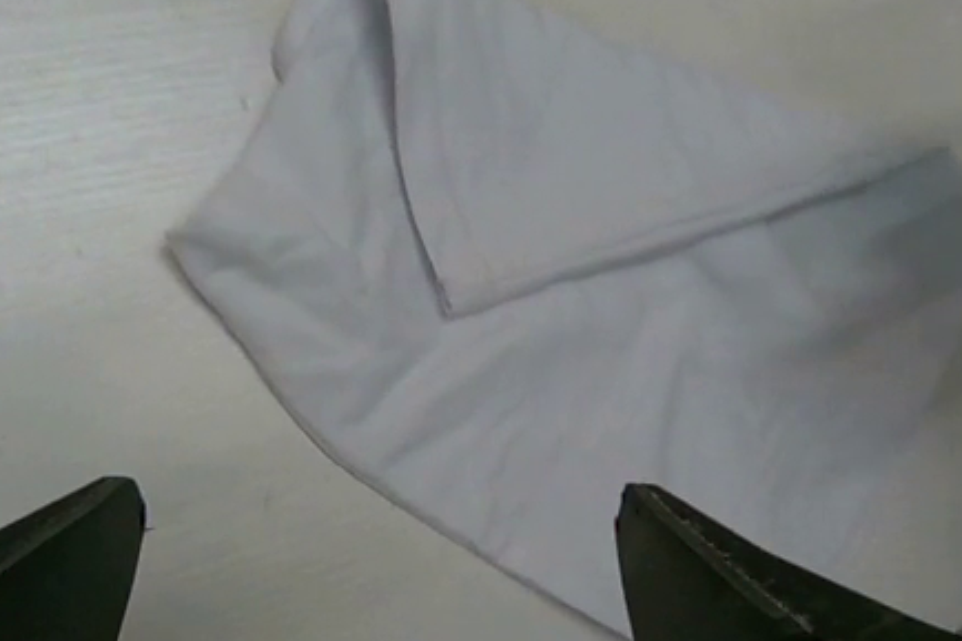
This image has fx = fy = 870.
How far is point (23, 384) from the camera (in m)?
0.30
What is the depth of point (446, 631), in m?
0.36
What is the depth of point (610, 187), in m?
0.38
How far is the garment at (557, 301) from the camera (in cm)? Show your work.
Physical size ≈ 23.7 cm
Opposite edges: (437, 527), (683, 66)
Size in pixels = √((683 - 437)² + (527 - 66)²) = 523 px
Distance from the camera = focal length × physical size / size in pixels = 870 × 23.7 / 523 = 39.4 cm
